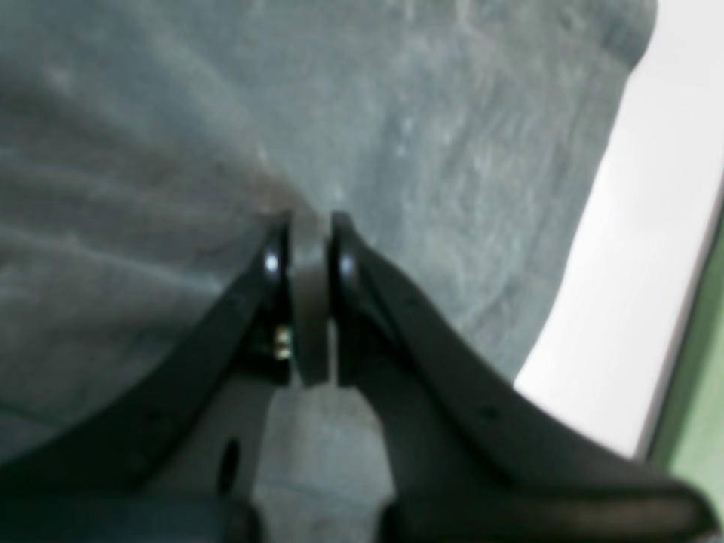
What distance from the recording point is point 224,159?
0.354 ft

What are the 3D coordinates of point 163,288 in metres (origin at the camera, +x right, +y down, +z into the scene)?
(-0.052, 0.004, 0.104)

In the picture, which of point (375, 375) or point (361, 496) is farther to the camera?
point (361, 496)

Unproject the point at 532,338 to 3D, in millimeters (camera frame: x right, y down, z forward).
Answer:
(63, 25, 161)

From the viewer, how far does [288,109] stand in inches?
4.51

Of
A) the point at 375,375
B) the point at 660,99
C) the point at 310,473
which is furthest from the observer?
the point at 660,99

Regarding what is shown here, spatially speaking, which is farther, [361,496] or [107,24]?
[361,496]

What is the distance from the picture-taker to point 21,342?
0.297 ft

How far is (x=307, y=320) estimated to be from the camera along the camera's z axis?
3.66 inches

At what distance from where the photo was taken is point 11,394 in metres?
0.091

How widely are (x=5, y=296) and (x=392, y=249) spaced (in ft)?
0.333

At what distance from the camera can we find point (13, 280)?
0.089 meters

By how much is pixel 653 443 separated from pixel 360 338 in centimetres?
19.3

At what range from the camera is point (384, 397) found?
86 mm

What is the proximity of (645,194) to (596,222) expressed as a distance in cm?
3.1

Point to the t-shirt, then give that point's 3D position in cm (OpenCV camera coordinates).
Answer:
(67,165), at (-7.0, -2.5, 9.3)

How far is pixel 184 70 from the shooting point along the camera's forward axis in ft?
0.331

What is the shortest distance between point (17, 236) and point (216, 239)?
45mm
